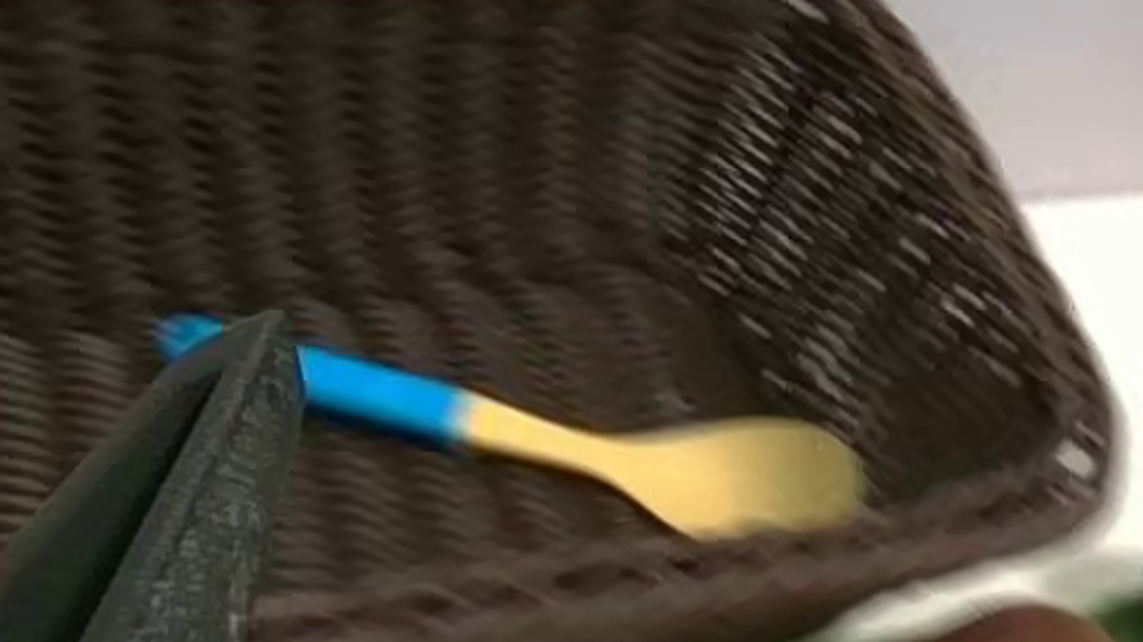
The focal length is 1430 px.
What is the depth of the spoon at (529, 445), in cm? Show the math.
Actual size ≈ 14.0 cm
Edge pixels: (332, 415), (862, 497)
Size in pixels = √((862 − 332)² + (497 − 415)²) = 536 px
Distance from the camera = focal length × actual size / size in pixels = 1430 × 14.0 / 536 = 37.4 cm
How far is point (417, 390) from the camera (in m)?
0.373
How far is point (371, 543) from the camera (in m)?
0.355
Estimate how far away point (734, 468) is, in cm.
38.1
